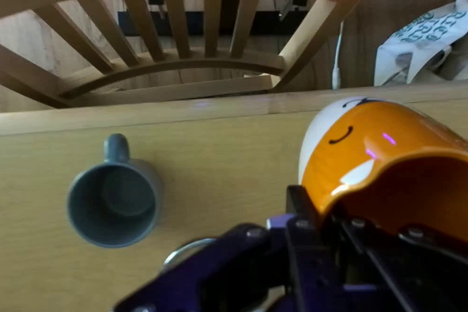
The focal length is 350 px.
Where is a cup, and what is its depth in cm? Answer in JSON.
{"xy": [114, 196], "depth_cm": 43.3}
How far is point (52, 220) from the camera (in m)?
0.420
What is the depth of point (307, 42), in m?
0.520
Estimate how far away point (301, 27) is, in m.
0.526
